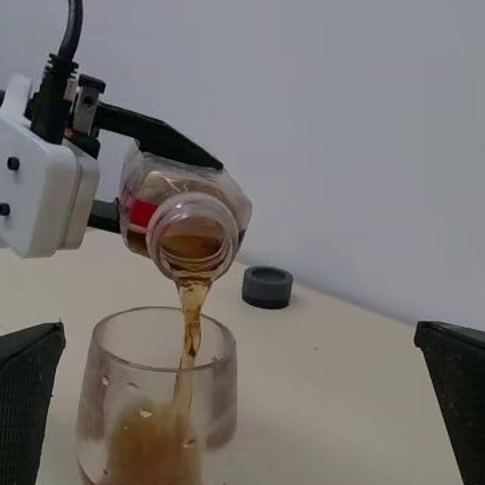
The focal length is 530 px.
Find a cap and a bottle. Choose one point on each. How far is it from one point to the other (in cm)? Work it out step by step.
Cap: at (267, 287), depth: about 62.0 cm
Bottle: at (184, 213), depth: about 19.7 cm
Offset in the image plane: about 9.9 cm
Depth offset = 62.0 - 19.7 = 42.3 cm
Distance = sqrt(offset in the image plane^2 + depth offset^2) = sqrt(9.9^2 + 42.3^2) = 43.4 cm
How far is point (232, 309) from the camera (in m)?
0.630
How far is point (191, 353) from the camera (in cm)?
23.8
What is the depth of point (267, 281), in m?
0.626
